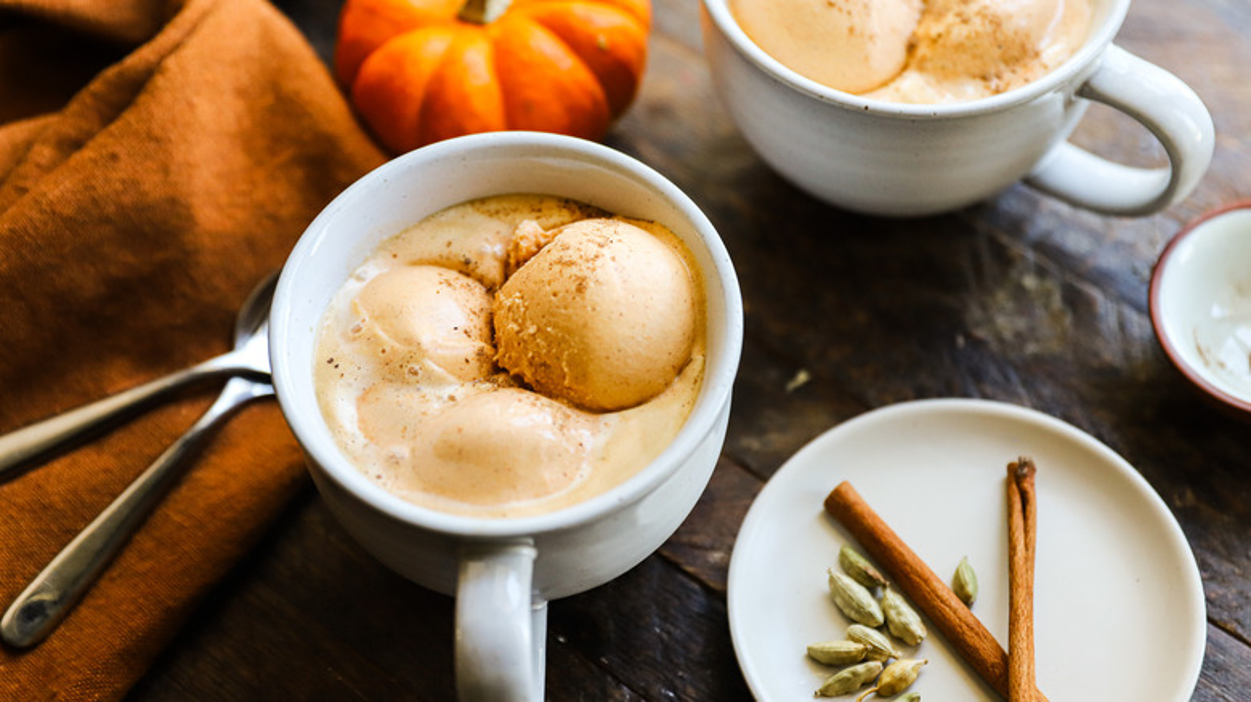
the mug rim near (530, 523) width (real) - 4.1in
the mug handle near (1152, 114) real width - 1.6in
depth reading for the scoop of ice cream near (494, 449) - 14.4in
